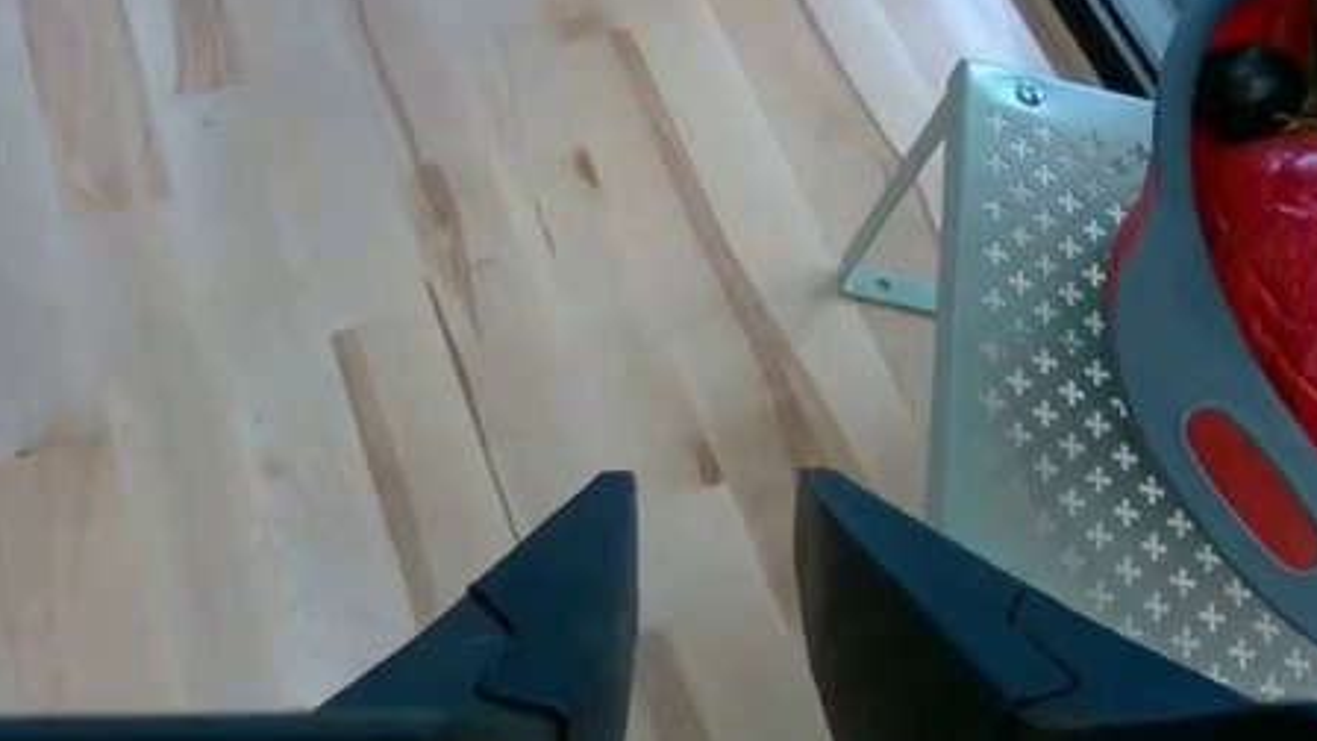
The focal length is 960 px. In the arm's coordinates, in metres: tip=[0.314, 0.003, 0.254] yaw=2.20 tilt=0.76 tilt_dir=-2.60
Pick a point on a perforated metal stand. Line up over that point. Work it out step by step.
Perforated metal stand: at (1018, 392)
Going straight down, the gripper lands at: (617, 688)
Gap right in the picture ≈ 0.106 m
Gap up in the picture ≈ 0.070 m
Picture right, in the arm's axes = (cos(yaw), sin(yaw)) = (cos(2.20), sin(2.20)) = (-0.589, 0.808)
Picture up, in the arm's axes = (-sin(yaw), cos(yaw)) = (-0.808, -0.589)
Move = gap right * picture right + gap up * picture up = 0.106 * (-0.589, 0.808) + 0.070 * (-0.808, -0.589) = (-0.119, 0.044) m
New position = tip + move = (0.314, 0.003) + (-0.119, 0.044) = (0.195, 0.047) m
Distance to move = sqrt((-0.119)^2 + 0.044^2) = 0.127 m
Lined up to begin with (within 0.02 m)? 0.127 >= 0.02, so no
